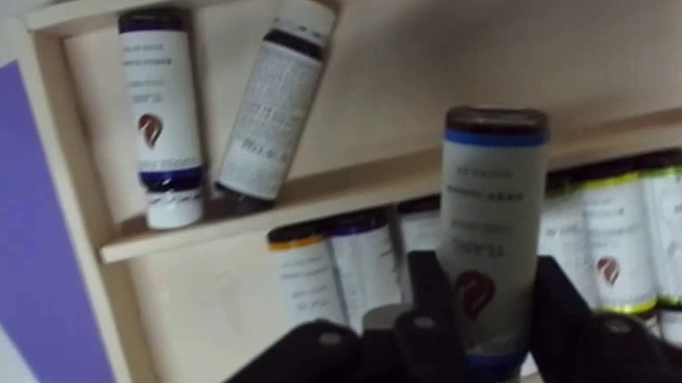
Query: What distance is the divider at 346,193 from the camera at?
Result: 25 cm
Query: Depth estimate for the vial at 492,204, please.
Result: 15 cm
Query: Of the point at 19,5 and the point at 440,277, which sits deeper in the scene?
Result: the point at 19,5
